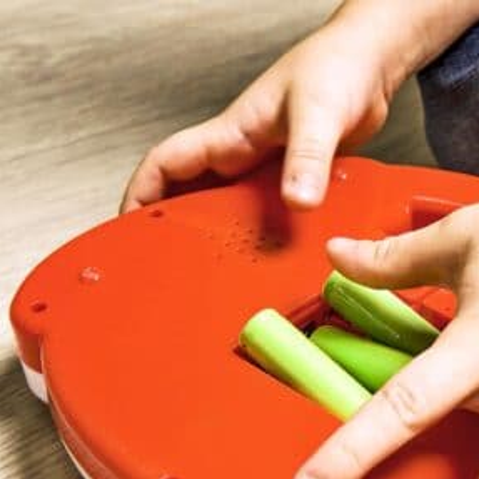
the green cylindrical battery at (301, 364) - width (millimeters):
14
